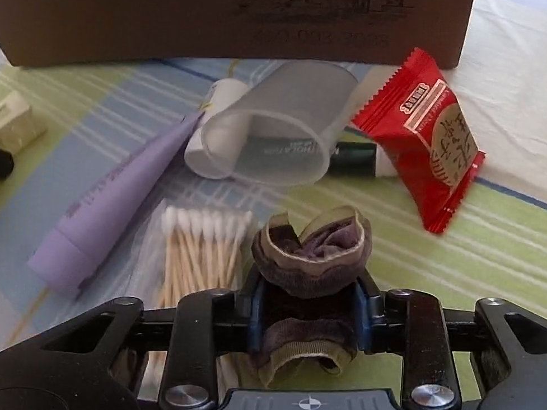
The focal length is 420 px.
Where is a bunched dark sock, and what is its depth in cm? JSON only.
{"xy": [311, 263], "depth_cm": 10.8}
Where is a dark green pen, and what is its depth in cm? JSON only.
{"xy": [355, 154], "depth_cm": 19.5}
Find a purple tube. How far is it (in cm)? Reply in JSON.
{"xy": [113, 191], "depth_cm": 17.2}
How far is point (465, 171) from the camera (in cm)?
17.9
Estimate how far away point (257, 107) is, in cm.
16.8
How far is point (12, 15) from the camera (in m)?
0.229
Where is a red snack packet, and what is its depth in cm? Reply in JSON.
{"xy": [428, 135], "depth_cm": 16.0}
